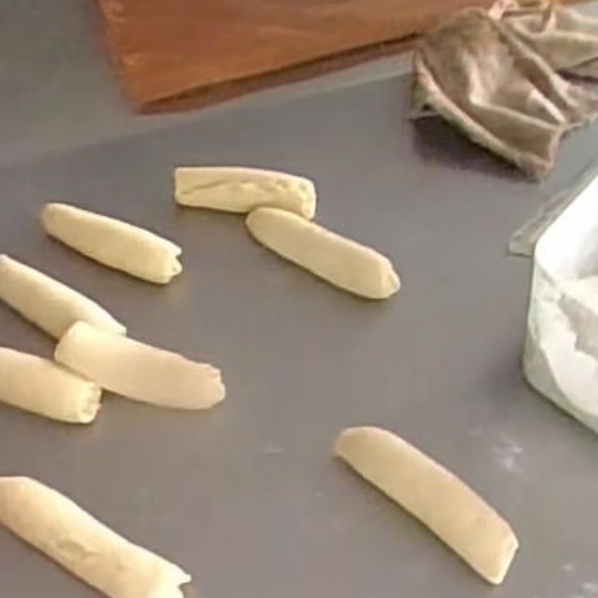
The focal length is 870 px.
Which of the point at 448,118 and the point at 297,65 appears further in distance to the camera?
the point at 297,65

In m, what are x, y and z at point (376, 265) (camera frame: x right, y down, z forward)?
(0.054, -0.023, 0.601)

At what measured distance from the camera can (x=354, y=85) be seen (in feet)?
2.596

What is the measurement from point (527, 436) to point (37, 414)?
0.314 metres

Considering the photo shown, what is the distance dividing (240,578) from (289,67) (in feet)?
1.639

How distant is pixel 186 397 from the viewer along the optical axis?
56.4 centimetres

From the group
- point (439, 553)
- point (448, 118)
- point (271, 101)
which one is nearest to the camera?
point (439, 553)

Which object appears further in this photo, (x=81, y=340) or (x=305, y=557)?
(x=81, y=340)

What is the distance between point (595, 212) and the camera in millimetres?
541

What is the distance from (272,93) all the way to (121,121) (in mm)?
143

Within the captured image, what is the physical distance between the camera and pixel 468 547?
468mm

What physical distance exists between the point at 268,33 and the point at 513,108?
249mm

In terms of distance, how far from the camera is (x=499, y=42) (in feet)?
2.435

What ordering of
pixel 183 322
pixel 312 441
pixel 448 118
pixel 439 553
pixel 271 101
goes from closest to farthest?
pixel 439 553 → pixel 312 441 → pixel 183 322 → pixel 448 118 → pixel 271 101

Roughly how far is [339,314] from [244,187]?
0.125 m

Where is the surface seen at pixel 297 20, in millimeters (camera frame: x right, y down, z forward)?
(-1, -262, 830)

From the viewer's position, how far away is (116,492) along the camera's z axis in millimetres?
524

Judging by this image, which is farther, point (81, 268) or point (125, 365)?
point (81, 268)

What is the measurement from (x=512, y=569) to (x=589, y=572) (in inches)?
1.74

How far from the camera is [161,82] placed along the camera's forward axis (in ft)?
2.690

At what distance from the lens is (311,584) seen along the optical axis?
1.576 ft

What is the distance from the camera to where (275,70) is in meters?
0.811

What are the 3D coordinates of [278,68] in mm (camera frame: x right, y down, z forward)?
(-18, -213, 813)
